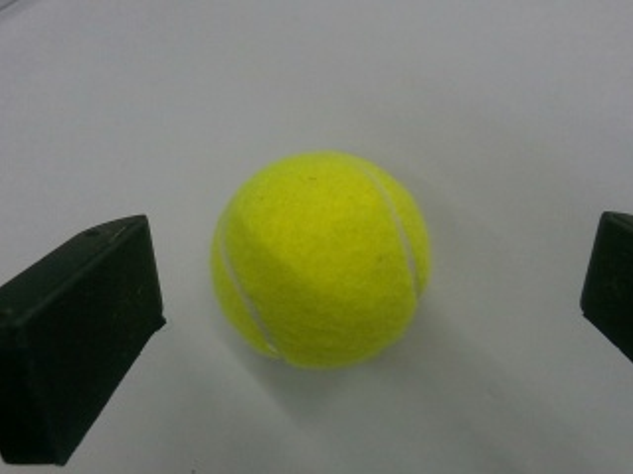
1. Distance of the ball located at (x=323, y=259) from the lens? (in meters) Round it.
0.11 meters.
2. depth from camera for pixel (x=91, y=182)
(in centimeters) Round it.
21 centimeters.
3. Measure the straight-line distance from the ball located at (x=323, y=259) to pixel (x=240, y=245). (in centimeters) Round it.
2 centimeters.
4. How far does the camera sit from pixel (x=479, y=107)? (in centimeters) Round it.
20 centimeters.
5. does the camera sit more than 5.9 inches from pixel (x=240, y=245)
No.
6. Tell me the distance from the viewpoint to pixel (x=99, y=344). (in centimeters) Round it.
7 centimeters.
